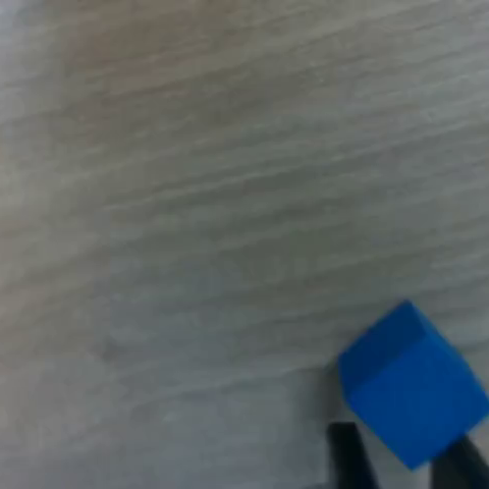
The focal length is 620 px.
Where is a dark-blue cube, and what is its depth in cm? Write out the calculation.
Position in the image: (410, 386)
Edges: (364, 335), (458, 439)
Size in the image = √((458 − 364)² + (439 − 335)²) = 140 px
Real size ≈ 3.4 cm
Distance from the camera = focal length × real size / size in the image = 620 × 3.4 / 140 = 15.1 cm
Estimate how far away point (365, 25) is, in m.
0.15
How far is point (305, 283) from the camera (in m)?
0.16
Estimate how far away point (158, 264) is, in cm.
16.2
